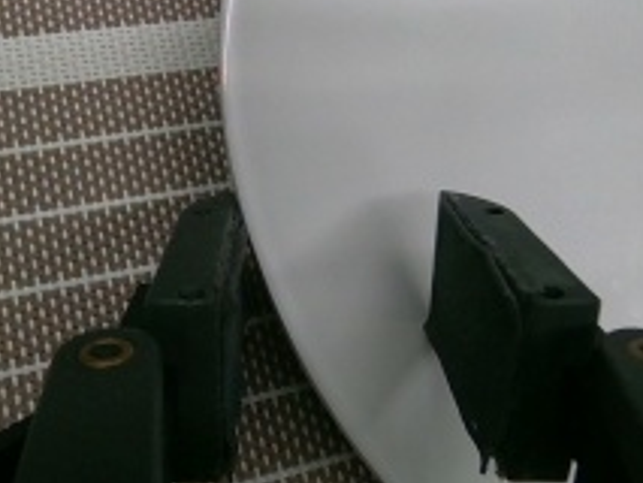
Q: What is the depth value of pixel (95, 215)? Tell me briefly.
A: Estimated at 11.4 centimetres.
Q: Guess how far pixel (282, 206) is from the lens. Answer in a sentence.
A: The depth is 9.7 centimetres.
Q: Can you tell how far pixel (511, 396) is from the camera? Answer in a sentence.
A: The depth is 7.6 centimetres.
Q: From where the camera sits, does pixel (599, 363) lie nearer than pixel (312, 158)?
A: Yes.
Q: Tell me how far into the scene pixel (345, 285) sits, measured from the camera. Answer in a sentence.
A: Pixel (345, 285) sits about 9.9 centimetres away.
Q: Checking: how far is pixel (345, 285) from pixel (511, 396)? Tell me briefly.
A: approx 3.1 centimetres
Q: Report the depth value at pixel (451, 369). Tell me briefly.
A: About 9.3 centimetres.
